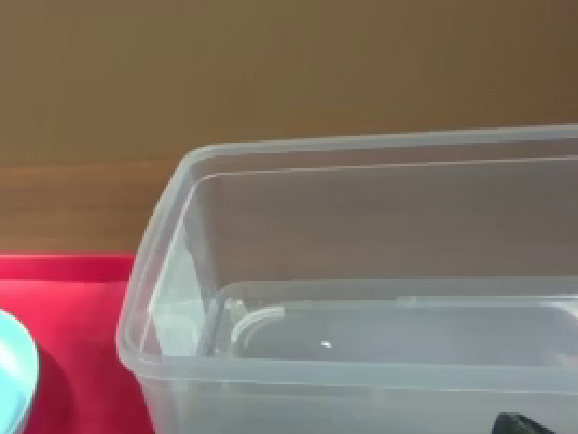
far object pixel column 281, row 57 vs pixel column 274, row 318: pixel column 281, row 57
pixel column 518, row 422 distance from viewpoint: 0.097 m
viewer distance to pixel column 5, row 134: 0.622 m
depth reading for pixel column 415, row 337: 0.390 m
